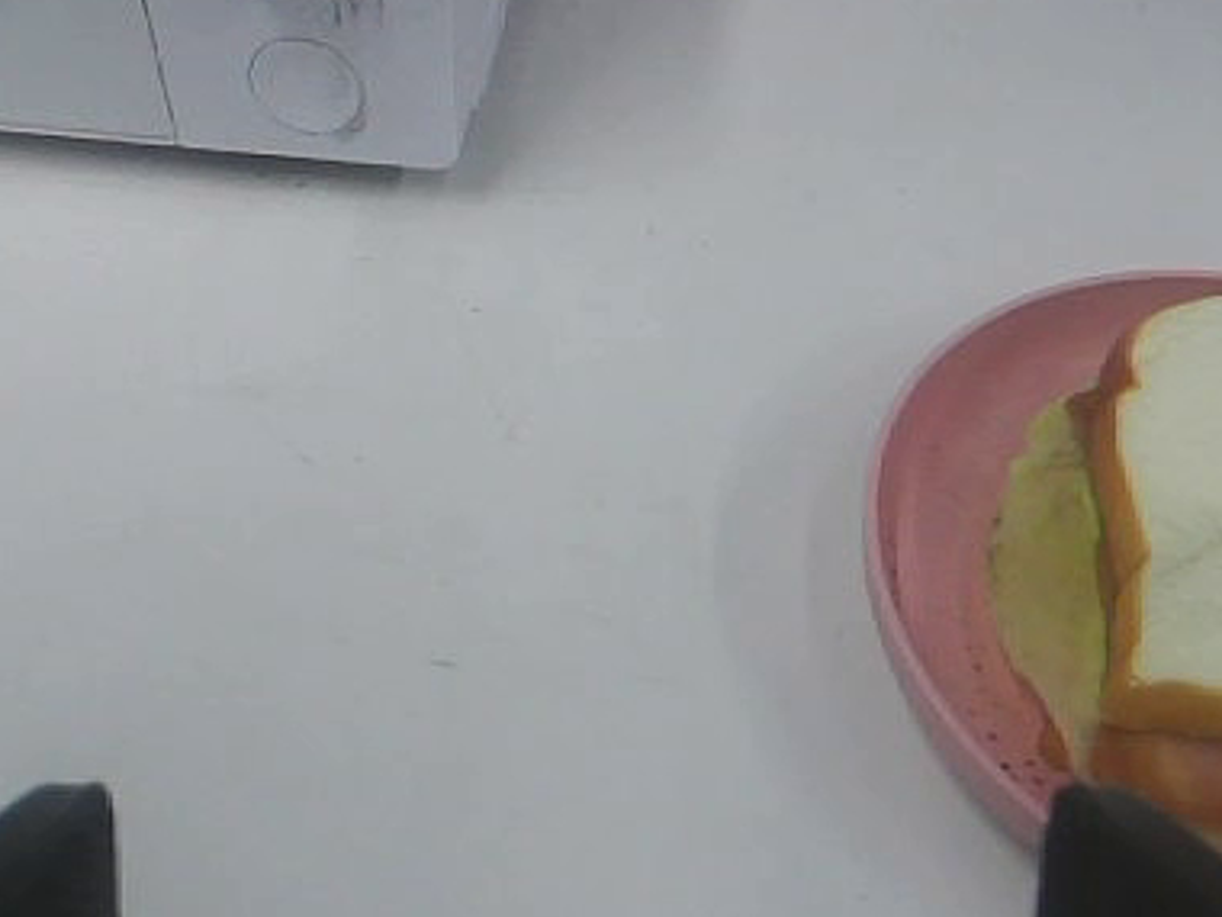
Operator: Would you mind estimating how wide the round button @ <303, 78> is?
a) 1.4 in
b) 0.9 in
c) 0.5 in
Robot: a
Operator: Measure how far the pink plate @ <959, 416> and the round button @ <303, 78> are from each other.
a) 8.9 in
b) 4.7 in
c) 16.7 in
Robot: a
